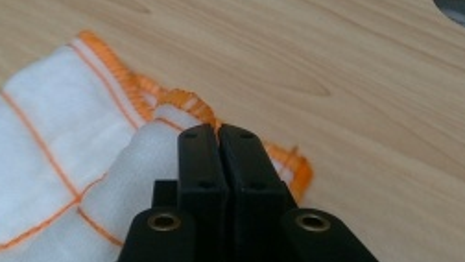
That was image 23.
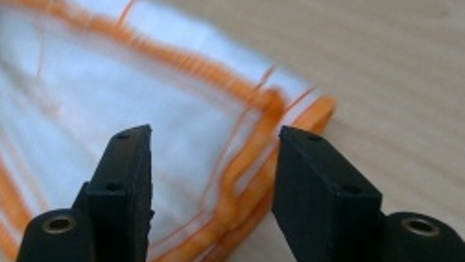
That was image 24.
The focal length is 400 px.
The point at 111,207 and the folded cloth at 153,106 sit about ten centimetres from each other.
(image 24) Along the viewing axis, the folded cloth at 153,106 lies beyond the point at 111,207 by ten centimetres.
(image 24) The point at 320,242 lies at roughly eight centimetres from the camera.
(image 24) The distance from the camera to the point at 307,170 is nine centimetres.
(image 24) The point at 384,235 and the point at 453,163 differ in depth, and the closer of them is the point at 384,235.
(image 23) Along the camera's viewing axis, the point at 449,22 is twenty-two centimetres out.
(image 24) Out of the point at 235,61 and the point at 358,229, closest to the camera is the point at 358,229.
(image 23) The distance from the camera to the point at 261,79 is eighteen centimetres.
